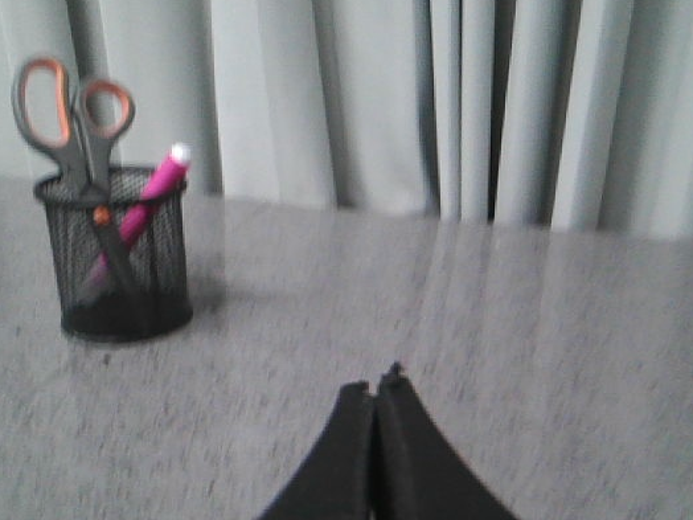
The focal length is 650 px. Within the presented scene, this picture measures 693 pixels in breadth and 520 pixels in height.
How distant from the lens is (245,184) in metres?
0.73

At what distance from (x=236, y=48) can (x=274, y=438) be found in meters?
0.47

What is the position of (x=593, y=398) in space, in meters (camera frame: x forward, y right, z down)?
(0.368, 0.142, 0.080)

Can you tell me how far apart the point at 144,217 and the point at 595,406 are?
0.28 m

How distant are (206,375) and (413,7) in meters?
0.44

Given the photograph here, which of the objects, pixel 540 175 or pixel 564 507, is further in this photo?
pixel 540 175

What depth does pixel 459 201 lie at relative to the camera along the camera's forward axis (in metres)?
0.70

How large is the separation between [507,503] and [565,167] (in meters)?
0.44

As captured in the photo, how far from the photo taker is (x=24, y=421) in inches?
13.45

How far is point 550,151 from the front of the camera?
0.67m

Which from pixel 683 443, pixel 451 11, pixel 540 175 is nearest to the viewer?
pixel 683 443

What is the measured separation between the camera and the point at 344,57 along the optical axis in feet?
2.27

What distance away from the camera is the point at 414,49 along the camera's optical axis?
0.66 m

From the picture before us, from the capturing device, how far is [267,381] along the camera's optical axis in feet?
1.24

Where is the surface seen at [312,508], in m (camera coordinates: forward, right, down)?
(0.075, -0.004, 0.028)

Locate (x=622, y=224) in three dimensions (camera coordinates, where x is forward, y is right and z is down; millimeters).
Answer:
(682, 295, -38)

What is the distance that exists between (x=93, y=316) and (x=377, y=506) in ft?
1.19

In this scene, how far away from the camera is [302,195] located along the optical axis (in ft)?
2.35

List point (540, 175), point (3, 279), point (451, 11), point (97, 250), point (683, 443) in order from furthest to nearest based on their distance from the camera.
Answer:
point (540, 175) > point (451, 11) > point (3, 279) > point (97, 250) > point (683, 443)

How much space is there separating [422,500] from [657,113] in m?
0.65

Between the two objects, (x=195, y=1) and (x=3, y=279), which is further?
(x=195, y=1)

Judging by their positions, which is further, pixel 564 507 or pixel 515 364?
pixel 515 364

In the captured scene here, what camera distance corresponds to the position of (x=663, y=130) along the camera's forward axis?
2.059 ft
